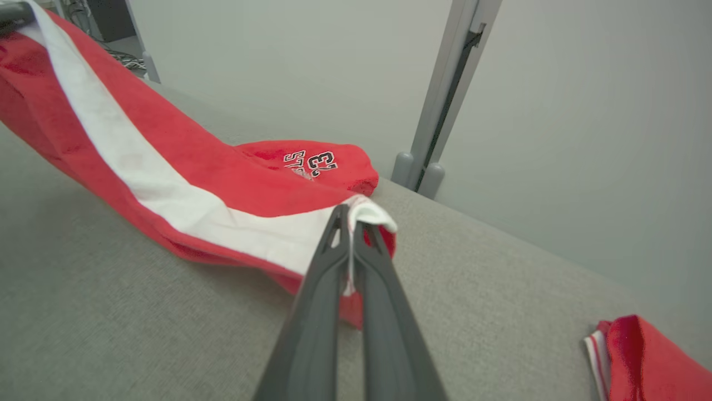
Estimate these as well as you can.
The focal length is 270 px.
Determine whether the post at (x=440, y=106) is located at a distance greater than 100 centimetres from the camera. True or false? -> False
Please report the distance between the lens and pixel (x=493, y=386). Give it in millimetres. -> 172
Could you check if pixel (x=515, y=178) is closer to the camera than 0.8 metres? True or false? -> True
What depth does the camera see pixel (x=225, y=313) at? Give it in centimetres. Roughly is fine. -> 18
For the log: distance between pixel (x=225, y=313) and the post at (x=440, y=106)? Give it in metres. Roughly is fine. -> 0.48
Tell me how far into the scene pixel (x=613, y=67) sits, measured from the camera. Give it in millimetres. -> 356
